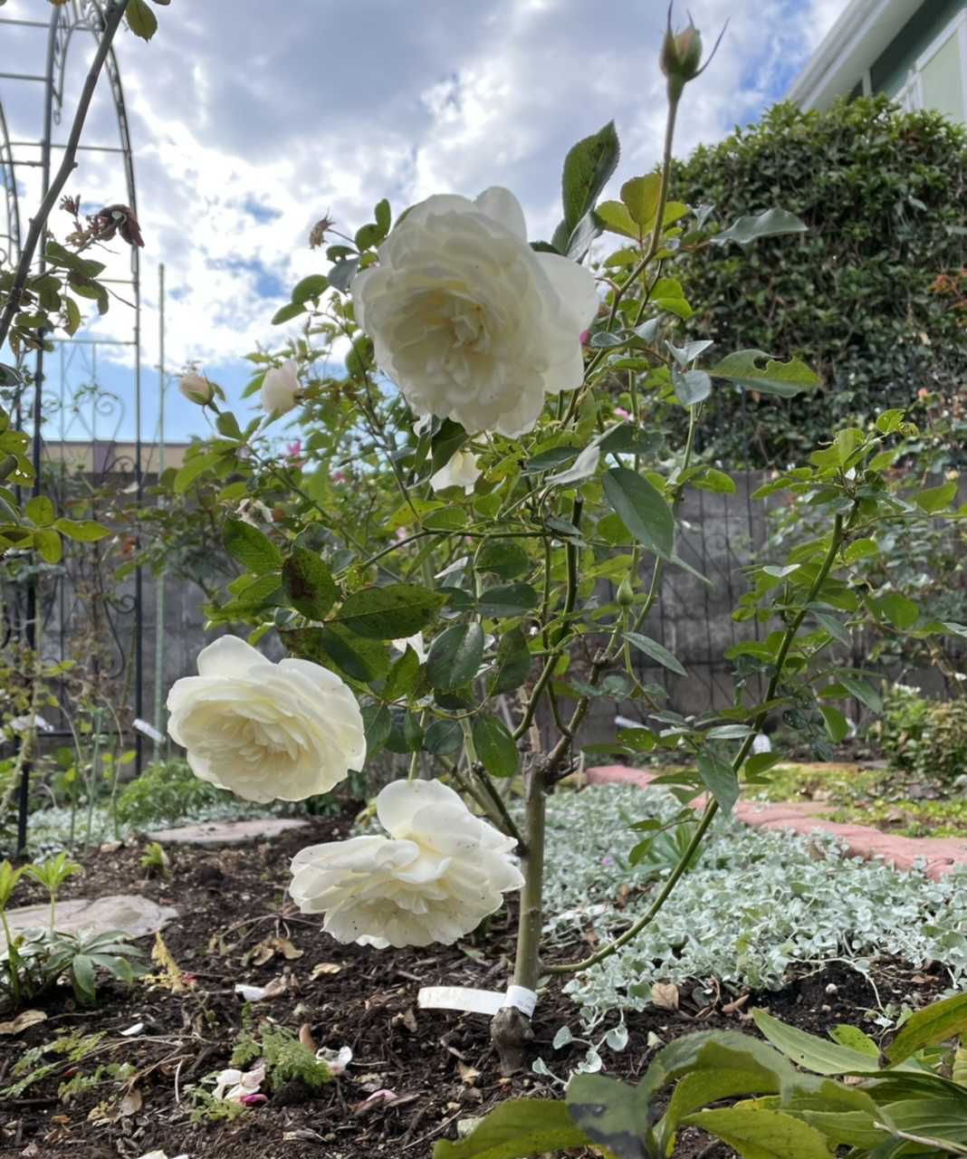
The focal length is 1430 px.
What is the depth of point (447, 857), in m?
0.775
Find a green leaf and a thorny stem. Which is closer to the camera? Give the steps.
Green leaf: at (813, 1049), depth ≈ 81.7 cm
Thorny stem: at (736, 765), depth ≈ 96.6 cm
Comparison: 81.7 < 96.6
Answer: green leaf
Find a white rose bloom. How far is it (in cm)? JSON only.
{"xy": [474, 314], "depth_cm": 69.2}
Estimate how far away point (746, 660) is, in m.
1.001
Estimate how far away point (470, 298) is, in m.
0.689
